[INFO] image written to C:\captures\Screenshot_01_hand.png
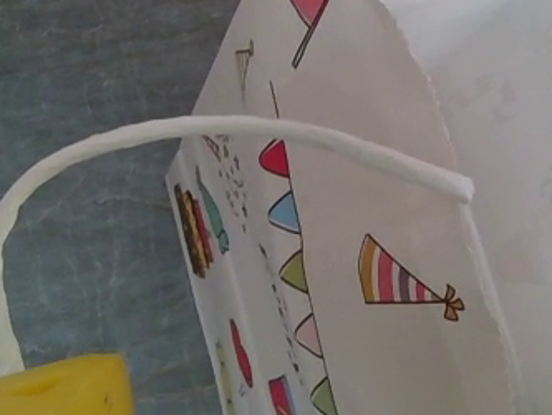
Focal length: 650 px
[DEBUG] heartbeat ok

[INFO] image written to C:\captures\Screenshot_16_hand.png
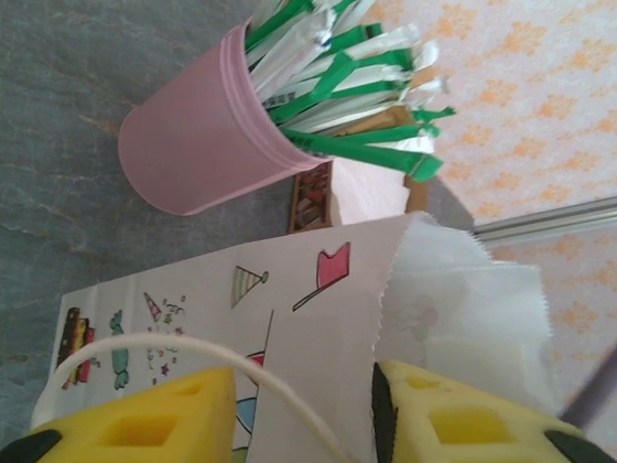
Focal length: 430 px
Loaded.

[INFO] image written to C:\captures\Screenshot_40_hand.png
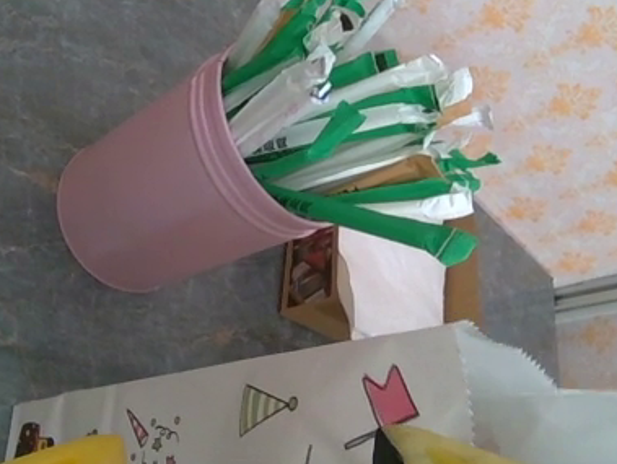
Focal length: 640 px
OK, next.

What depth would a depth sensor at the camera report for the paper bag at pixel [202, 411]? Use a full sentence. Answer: The image puts the paper bag at pixel [202, 411] at a depth of 0.225 m.
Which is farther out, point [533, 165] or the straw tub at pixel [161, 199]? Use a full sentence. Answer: In this photo, of point [533, 165] and the straw tub at pixel [161, 199], the more distant one is point [533, 165].
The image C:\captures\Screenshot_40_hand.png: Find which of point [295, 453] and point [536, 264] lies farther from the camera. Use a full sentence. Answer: Given point [295, 453] and point [536, 264], the farther one from the lens is point [536, 264].
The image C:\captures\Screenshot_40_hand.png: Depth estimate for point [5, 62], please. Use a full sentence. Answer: The estimated depth of point [5, 62] from the camera is 0.385 m.
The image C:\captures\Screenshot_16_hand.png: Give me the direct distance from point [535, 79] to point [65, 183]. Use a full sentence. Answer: The actual distance between point [535, 79] and point [65, 183] is close to 0.624 m.
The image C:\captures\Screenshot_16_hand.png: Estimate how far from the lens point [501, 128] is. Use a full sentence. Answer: Point [501, 128] has a depth from the camera of 0.717 m.
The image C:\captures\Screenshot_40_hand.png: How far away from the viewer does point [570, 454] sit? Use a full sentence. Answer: By my estimate, point [570, 454] is 0.229 m from the camera.
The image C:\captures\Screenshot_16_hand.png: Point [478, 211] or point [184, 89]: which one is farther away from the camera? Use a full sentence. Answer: Of point [478, 211] and point [184, 89], the more remote from the camera is point [478, 211].
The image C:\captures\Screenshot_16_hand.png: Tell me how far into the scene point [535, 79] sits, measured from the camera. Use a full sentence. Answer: Seen from the camera, point [535, 79] lies at a depth of 0.626 m.
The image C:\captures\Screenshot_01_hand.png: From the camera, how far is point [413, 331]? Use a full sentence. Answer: Point [413, 331] appears at a camera distance of 0.132 m.
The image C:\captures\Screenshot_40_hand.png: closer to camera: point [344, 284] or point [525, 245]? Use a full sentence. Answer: Of point [525, 245] and point [344, 284], the one nearer the lens is point [344, 284].
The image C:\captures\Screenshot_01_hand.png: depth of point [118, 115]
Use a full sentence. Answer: The range from the camera to point [118, 115] is 0.372 m.
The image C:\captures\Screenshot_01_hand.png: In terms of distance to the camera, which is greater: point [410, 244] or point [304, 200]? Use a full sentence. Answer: Checking point [410, 244] against point [304, 200], the farther from the camera turns out to be point [304, 200].
